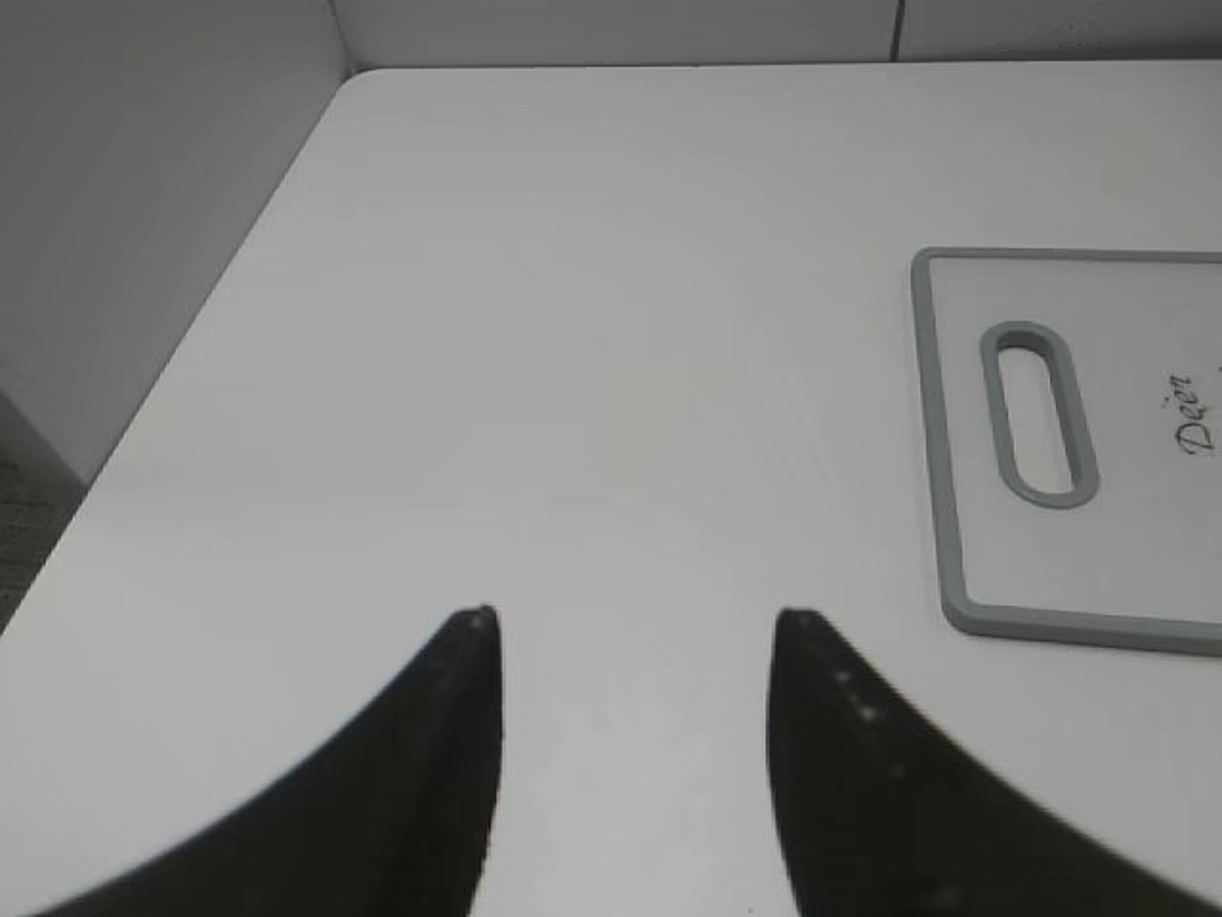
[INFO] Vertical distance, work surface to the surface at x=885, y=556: 0 centimetres
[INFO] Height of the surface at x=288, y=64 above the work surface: 5 centimetres
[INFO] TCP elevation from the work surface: 22 centimetres
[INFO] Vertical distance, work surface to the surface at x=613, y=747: 0 centimetres
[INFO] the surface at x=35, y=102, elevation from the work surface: 14 centimetres
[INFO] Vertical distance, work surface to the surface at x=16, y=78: 15 centimetres
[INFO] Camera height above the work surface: 33 centimetres
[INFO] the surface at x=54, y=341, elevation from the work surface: 6 centimetres
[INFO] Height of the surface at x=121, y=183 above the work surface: 8 centimetres
